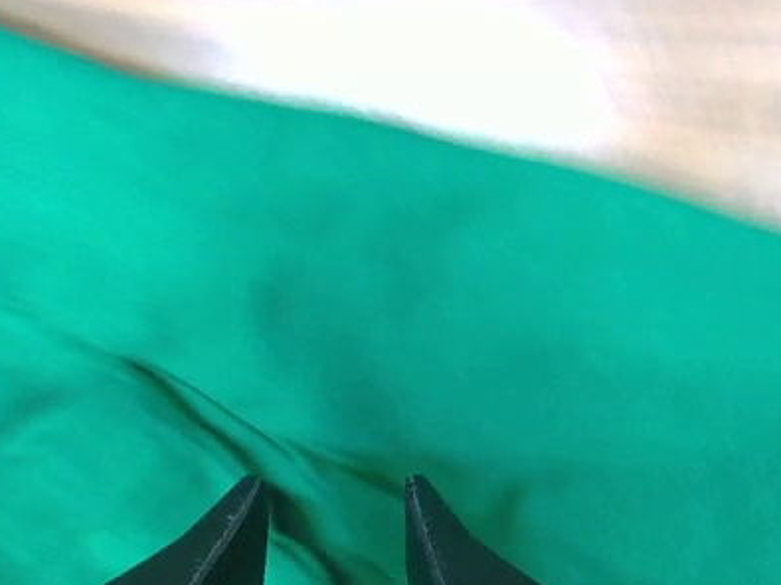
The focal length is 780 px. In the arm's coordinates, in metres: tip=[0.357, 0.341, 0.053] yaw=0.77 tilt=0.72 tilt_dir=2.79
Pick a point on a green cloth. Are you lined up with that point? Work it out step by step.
Green cloth: at (56, 293)
Where the gripper would land if lowered vertically: (378, 453)
Error right in the image: about -0.075 m
Error up in the image: about 0.035 m
Image right, in the arm's axes = (cos(yaw), sin(yaw)) = (cos(0.77), sin(0.77)) = (0.718, 0.696)
Image up, in the arm's axes = (-sin(yaw), cos(yaw)) = (-0.696, 0.718)
Move = error right * image right + error up * image up = -0.075 * (0.718, 0.696) + 0.035 * (-0.696, 0.718) = (-0.078, -0.027) m
Goal = tip + move = (0.357, 0.341) + (-0.078, -0.027) = (0.279, 0.314) m
Length of the move = sqrt((-0.078)^2 + (-0.027)^2) = 0.083 m
Lined up (within 0.02 m)? 0.083 >= 0.02, so no
